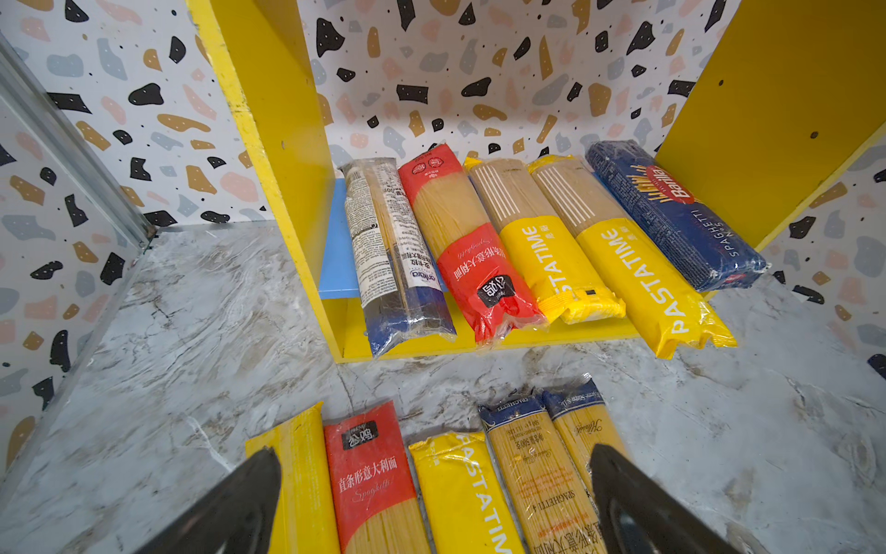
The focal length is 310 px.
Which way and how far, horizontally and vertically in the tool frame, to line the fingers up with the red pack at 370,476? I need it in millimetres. 66mm to the left, 214mm down
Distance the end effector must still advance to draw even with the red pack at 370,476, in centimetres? 14.7cm
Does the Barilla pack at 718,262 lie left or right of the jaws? right
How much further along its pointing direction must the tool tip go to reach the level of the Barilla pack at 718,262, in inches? 9.1in
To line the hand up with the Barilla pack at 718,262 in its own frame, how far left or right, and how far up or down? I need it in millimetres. 291mm to the right, 28mm down
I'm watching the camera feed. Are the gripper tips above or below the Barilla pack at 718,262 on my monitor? below
